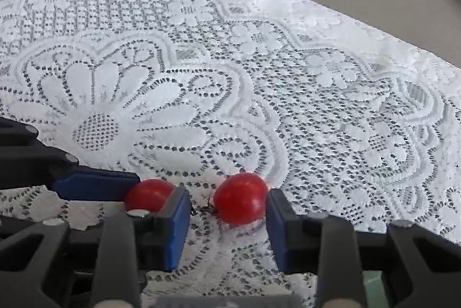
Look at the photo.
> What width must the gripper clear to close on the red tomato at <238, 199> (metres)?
0.032 metres
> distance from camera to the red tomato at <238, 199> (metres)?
0.214 metres
